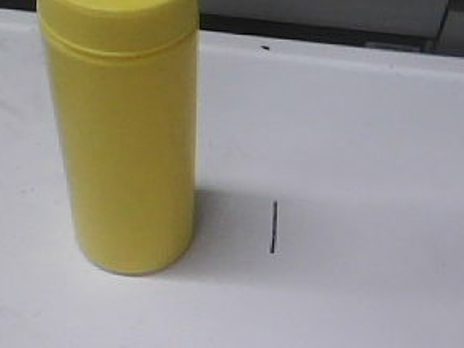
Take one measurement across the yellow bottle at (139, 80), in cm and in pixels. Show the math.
True size ≈ 5.8 cm
Opposite edges: (49, 72), (195, 86)
Size in pixels = √((195 - 49)² + (86 - 72)²) = 147 px
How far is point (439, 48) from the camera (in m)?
0.541
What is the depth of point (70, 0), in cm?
27.7
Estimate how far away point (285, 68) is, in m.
0.515
